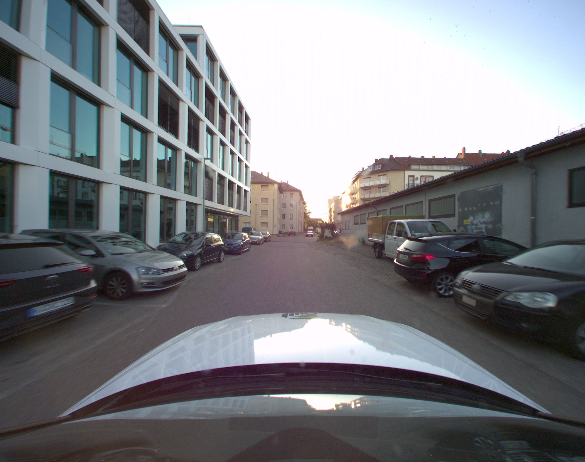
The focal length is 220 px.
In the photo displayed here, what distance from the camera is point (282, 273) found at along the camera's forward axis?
7.87 metres

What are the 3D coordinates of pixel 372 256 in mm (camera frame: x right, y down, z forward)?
(4121, 1441, 11819)

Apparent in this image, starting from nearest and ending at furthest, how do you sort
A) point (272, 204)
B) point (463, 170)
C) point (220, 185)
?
point (463, 170) → point (220, 185) → point (272, 204)

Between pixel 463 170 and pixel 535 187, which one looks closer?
pixel 535 187

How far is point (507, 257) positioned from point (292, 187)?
64.5 meters

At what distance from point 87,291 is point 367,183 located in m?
54.5

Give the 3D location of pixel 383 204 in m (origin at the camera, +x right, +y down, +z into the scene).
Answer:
(6.91, -1.99, 17.46)

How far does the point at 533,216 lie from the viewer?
666 cm

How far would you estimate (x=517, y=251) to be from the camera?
4056 mm

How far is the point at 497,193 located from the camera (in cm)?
789

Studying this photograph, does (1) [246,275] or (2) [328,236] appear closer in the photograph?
(1) [246,275]

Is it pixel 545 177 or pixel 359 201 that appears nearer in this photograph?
pixel 545 177

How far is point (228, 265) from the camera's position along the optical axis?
987 centimetres

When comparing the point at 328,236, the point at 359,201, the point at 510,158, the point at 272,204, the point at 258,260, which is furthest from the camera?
the point at 359,201

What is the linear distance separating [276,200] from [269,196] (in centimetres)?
177

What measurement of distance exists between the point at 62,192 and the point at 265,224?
181 ft

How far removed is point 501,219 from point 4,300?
11.9 metres

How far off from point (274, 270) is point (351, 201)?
56733 mm

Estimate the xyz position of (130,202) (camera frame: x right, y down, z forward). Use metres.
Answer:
(-8.57, -1.36, 11.27)

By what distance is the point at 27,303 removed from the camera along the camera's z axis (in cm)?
277

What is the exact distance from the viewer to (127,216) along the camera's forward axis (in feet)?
36.4

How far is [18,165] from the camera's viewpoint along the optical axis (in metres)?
6.94

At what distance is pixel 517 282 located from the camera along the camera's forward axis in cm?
305
